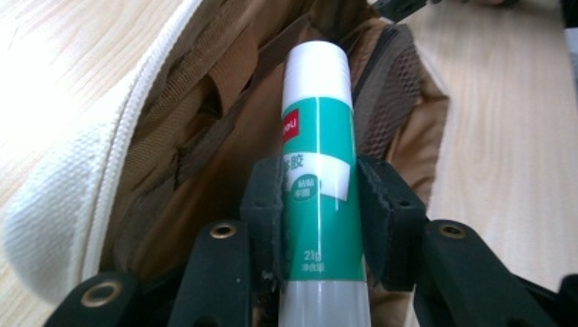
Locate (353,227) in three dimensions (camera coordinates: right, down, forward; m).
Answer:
(0.019, 0.019, 0.091)

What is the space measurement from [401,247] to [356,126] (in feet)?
0.30

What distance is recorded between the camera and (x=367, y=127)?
163 millimetres

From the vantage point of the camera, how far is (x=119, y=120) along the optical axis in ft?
0.30

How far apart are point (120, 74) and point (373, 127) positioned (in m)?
0.17

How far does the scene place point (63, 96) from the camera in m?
0.20

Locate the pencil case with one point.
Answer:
(201, 132)

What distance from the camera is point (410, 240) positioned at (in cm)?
7.6

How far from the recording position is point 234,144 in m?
0.18

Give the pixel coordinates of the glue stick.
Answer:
[317, 162]

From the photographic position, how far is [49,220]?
0.291ft

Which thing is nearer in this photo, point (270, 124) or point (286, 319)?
point (286, 319)

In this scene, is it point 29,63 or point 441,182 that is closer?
point 441,182

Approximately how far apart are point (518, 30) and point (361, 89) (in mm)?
207

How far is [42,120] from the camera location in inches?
7.55

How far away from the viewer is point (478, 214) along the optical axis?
0.595ft

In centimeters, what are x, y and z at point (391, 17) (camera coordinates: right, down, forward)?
(8.1, -11.5, 24.3)

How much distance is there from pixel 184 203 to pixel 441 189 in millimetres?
150

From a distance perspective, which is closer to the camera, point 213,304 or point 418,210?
point 213,304
